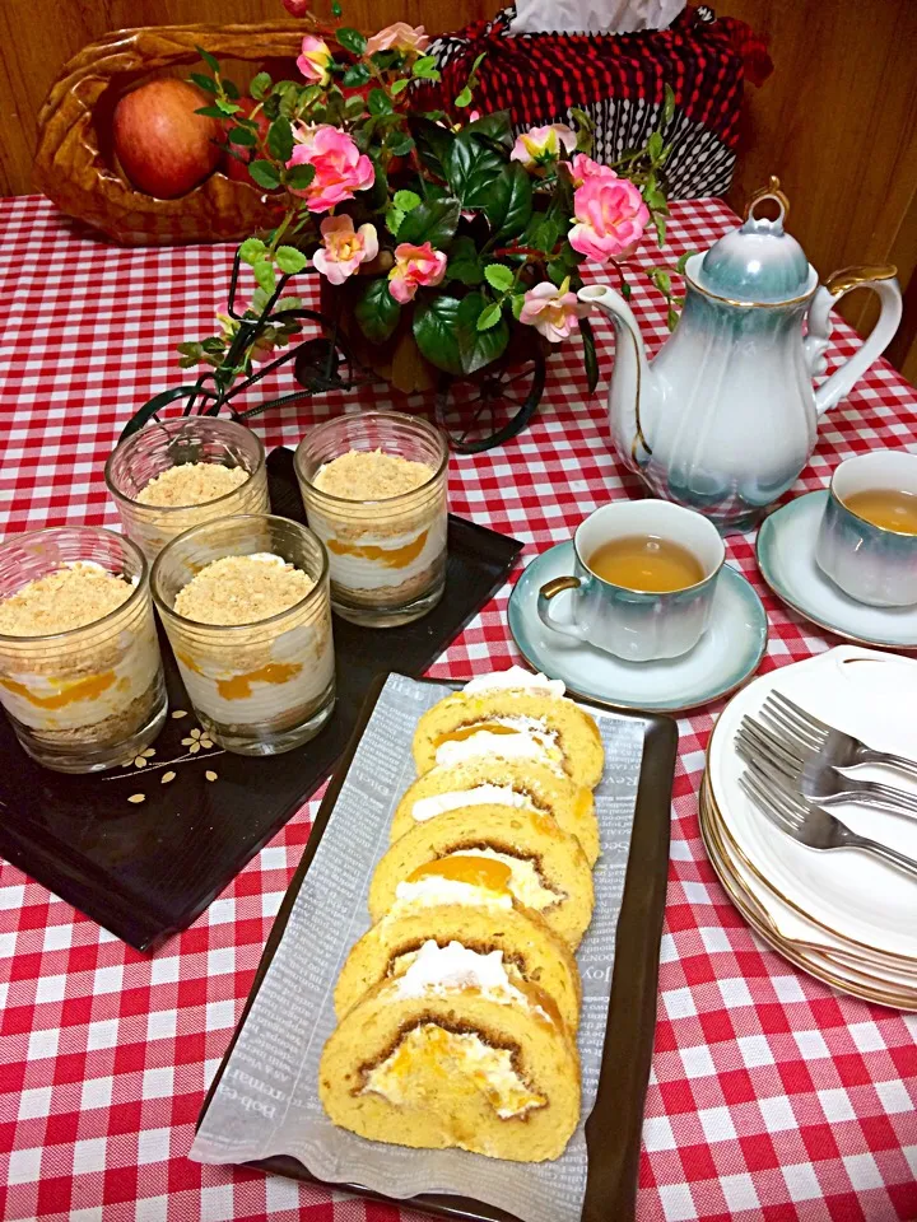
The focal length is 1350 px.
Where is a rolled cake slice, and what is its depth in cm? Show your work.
Location: (454, 1060)
Edges: (326, 1045), (578, 1078)
Apparent size = √((578 − 326)² + (1078 − 1045)²) = 254 px
True size ≈ 9.6 cm
Distance = focal length × true size / apparent size = 1350 × 9.6 / 254 = 51.0 cm
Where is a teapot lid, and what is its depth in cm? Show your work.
Location: (757, 259)
Edges: (729, 299), (789, 201)
Apparent size = √((789 − 729)² + (299 − 201)²) = 115 px
True size ≈ 5.8 cm
Distance = focal length × true size / apparent size = 1350 × 5.8 / 115 = 68.1 cm
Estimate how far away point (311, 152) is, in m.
0.704
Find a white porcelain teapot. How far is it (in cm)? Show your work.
Location: (738, 372)
Edges: (661, 497), (804, 255)
Apparent size = √((804 − 661)² + (497 − 255)²) = 281 px
True size ≈ 15.0 cm
Distance = focal length × true size / apparent size = 1350 × 15.0 / 281 = 72.1 cm
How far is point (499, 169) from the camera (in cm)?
74.6
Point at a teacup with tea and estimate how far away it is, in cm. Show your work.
Location: (638, 581)
Edges: (557, 632), (716, 528)
Apparent size = √((716 − 557)² + (632 − 528)²) = 190 px
True size ≈ 9.5 cm
Distance = focal length × true size / apparent size = 1350 × 9.5 / 190 = 67.5 cm
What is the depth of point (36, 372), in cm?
93.0
